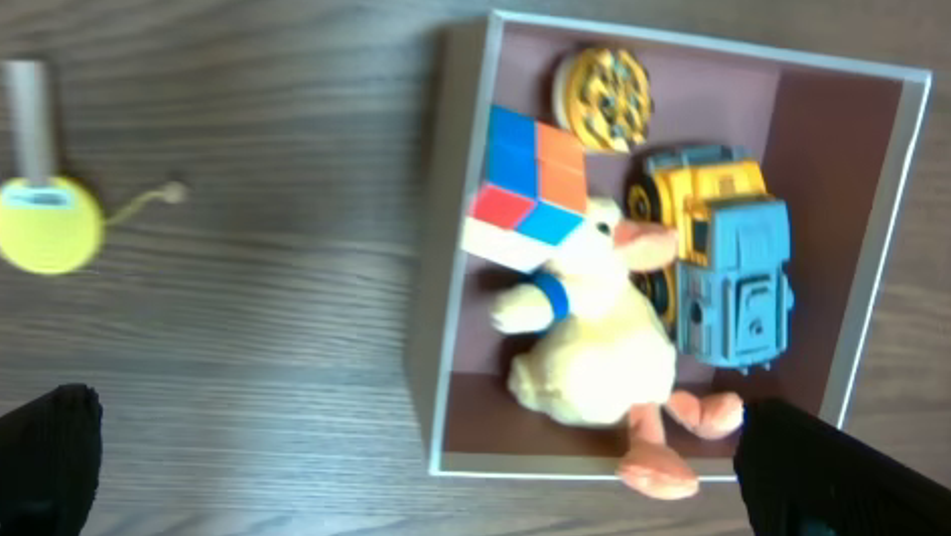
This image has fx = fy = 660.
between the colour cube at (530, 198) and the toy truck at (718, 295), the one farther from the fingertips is the toy truck.
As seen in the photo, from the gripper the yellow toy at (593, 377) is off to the right.
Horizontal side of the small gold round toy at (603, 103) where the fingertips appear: left
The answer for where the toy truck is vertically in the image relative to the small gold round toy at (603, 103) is down.
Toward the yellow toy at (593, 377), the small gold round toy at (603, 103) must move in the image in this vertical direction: down.
